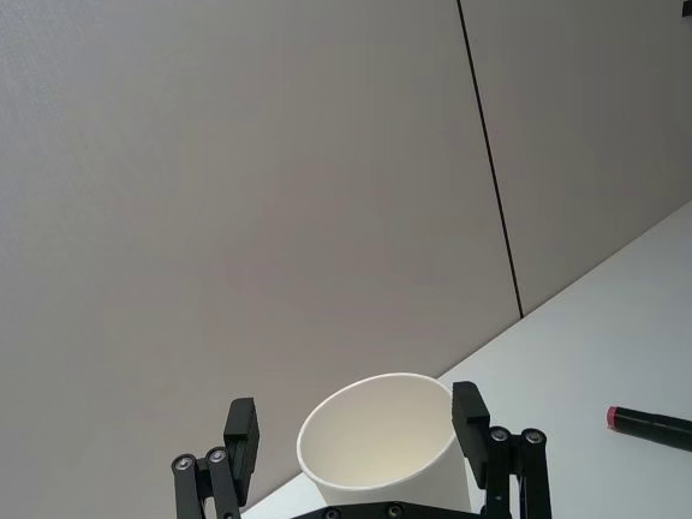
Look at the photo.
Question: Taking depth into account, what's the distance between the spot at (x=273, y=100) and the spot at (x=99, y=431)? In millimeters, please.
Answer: Approx. 258 mm.

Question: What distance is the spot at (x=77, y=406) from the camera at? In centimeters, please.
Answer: Approx. 30.2 cm.

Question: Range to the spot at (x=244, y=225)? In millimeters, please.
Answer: Approx. 344 mm.

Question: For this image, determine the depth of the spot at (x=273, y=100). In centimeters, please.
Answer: Approx. 34.2 cm.

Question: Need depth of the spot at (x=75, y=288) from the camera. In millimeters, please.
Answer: Approx. 292 mm.

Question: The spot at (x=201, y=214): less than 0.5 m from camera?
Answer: Yes.

